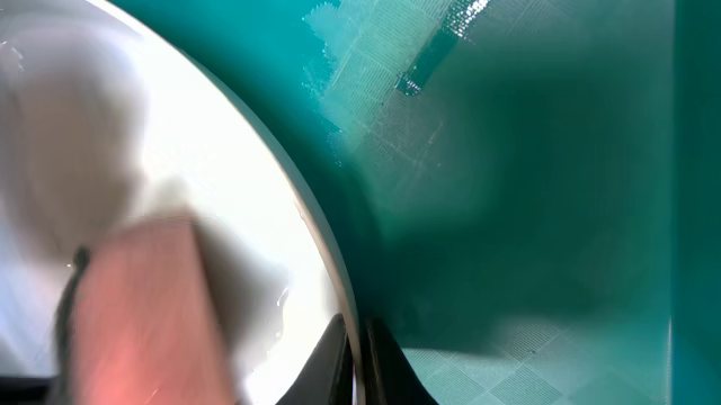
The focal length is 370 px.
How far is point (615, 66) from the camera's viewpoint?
66 mm

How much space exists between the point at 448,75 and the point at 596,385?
0.258 ft

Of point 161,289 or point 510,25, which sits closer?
point 510,25

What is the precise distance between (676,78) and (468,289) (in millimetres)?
57

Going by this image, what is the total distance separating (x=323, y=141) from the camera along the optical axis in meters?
0.087

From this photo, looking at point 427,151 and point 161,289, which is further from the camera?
point 161,289

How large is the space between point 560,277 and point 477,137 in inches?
1.41

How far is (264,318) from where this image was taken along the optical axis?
0.356 ft

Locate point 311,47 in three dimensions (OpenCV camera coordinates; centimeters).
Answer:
(-1.0, -3.4, 8.1)

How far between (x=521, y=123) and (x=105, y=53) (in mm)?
107

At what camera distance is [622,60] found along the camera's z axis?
0.214 ft

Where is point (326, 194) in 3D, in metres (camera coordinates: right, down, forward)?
(-0.008, -0.002, 0.091)

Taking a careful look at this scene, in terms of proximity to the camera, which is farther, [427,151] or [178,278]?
[178,278]

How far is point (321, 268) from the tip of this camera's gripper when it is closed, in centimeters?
2.0

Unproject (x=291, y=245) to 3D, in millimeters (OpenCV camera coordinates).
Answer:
(-18, 12, 98)

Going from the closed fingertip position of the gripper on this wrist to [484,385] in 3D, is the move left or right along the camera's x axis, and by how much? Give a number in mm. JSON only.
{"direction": "right", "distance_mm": 33}

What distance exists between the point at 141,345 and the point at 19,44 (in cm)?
10.5

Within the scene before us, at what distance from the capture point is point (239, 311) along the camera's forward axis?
0.364ft

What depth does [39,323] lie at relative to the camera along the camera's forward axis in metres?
0.146

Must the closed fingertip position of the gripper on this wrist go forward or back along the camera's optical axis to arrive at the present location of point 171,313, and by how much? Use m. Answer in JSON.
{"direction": "forward", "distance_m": 0.029}

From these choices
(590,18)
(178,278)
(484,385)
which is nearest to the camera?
(590,18)

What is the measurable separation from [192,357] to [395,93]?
112 millimetres

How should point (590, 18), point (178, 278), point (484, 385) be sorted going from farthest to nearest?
point (178, 278)
point (484, 385)
point (590, 18)

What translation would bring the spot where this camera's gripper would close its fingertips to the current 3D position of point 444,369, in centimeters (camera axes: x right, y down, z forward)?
(2.3, 0.9, 0.0)

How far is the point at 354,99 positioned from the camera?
81 millimetres

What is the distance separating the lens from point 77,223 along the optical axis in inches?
4.85

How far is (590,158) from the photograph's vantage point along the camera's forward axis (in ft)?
0.234
